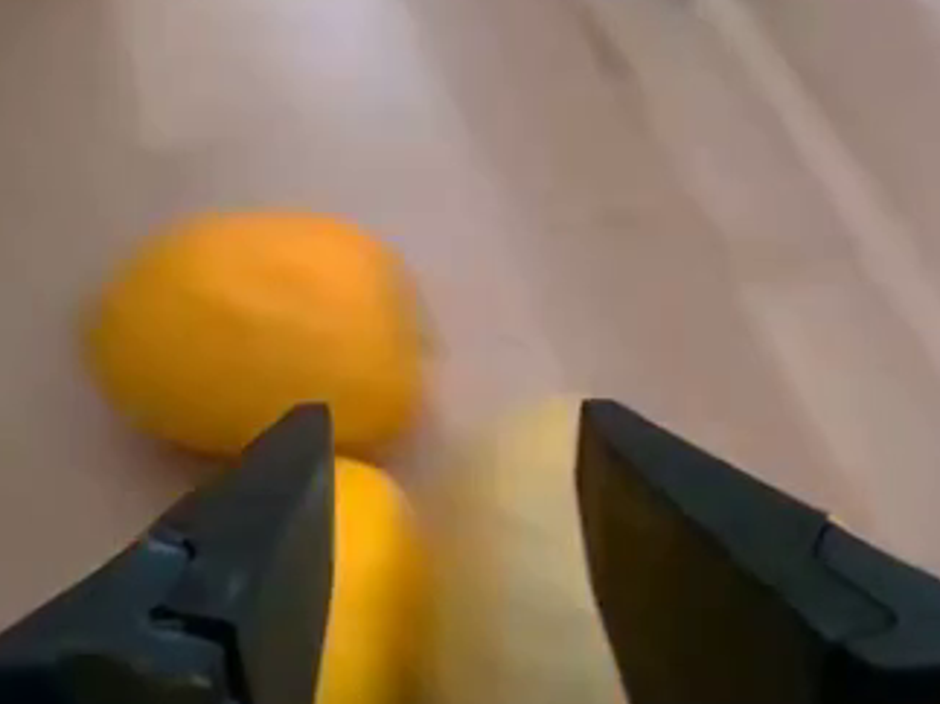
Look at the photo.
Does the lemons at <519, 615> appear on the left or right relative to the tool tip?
That's right.
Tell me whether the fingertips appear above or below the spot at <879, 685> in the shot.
In the shot, the fingertips are above the spot at <879, 685>.
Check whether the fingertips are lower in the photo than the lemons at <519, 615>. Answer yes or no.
No.
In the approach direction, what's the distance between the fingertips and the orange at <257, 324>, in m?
It's 0.081 m.
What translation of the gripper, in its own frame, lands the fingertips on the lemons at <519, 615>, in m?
The gripper should go 0.016 m right, 0.048 m down and 0.030 m forward.
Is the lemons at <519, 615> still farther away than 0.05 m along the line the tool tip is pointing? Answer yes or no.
no
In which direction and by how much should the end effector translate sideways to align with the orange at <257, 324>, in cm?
Something like 3.1 cm left.
